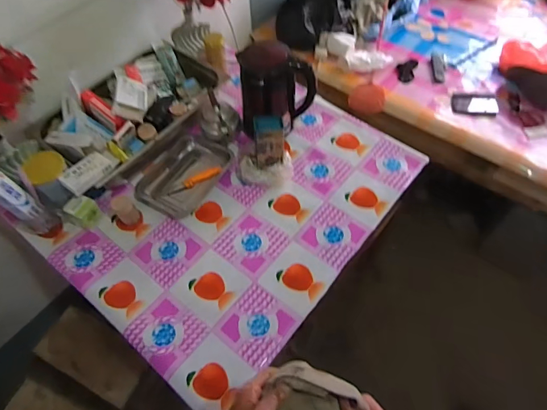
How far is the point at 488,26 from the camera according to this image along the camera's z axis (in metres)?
1.826

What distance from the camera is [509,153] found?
1.317 meters

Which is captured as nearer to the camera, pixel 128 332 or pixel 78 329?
pixel 128 332

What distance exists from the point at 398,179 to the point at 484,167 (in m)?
0.519

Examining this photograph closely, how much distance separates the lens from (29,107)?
107.0 cm

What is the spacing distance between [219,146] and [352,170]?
0.392 meters

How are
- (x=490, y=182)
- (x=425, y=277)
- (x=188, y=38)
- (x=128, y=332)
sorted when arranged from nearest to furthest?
1. (x=128, y=332)
2. (x=188, y=38)
3. (x=490, y=182)
4. (x=425, y=277)

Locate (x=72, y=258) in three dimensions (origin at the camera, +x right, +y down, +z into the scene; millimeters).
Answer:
(-509, 135, 966)

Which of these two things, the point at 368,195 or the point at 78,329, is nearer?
the point at 368,195

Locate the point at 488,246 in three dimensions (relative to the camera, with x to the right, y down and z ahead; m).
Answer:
(0.946, 0.182, 1.679)

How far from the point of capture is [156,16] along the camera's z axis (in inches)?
50.89

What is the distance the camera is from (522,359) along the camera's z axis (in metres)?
1.698

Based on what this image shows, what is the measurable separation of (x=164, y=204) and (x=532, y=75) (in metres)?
1.452

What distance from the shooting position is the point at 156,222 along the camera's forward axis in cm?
101.6

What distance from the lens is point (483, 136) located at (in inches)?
54.91

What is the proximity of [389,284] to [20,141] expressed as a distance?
1527 millimetres

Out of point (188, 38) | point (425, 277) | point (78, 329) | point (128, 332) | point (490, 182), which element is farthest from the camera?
point (425, 277)

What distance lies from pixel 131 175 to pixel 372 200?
2.211 feet

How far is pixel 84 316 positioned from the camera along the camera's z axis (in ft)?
3.872

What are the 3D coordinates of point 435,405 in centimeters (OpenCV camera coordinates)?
(70.9, 87.9, 167.1)

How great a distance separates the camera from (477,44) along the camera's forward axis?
1.723 meters

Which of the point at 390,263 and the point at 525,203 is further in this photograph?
the point at 390,263

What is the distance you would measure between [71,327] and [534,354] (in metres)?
1.866
